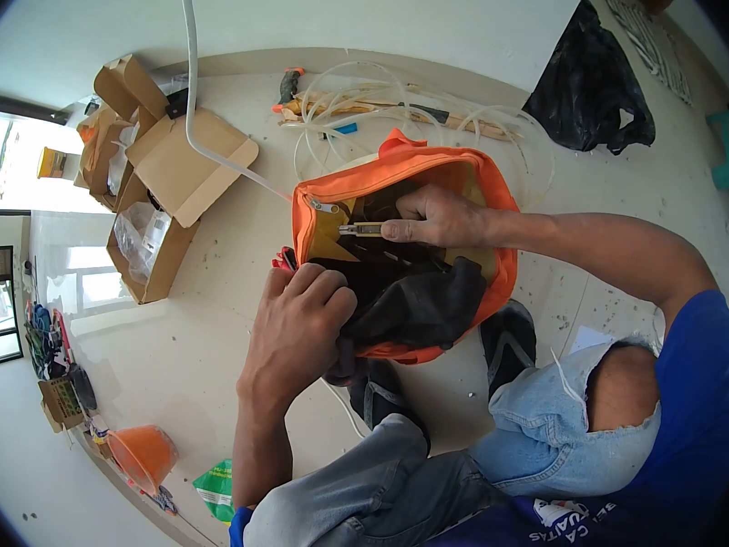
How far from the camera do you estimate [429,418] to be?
20.85 inches

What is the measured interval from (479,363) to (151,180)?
842 millimetres

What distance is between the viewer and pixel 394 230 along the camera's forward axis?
294 millimetres

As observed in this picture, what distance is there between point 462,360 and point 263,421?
0.403 meters

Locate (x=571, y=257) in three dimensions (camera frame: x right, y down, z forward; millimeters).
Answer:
(204, -13, 221)

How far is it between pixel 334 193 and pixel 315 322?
0.133 meters

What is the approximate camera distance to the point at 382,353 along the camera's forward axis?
0.302 meters

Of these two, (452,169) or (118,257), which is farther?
(118,257)

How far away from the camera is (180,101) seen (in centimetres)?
52.2

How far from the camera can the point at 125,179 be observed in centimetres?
53.2

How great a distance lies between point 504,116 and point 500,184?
0.928ft

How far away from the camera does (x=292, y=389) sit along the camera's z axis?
23.0 cm

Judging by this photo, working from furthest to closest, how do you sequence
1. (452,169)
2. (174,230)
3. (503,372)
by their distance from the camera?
(174,230)
(503,372)
(452,169)

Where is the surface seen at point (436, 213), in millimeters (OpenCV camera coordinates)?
(75, -62, 283)

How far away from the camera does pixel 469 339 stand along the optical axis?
50.3cm

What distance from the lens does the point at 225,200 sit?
1.871 ft

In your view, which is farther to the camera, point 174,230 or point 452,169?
point 174,230

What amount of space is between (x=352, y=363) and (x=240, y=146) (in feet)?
1.720

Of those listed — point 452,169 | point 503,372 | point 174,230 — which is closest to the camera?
point 452,169

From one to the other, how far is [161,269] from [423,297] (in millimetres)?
614

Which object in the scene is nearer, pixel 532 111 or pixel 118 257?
pixel 532 111

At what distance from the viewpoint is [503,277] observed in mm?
312

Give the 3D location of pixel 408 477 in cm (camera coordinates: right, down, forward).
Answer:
(6.5, 29.1, 31.8)
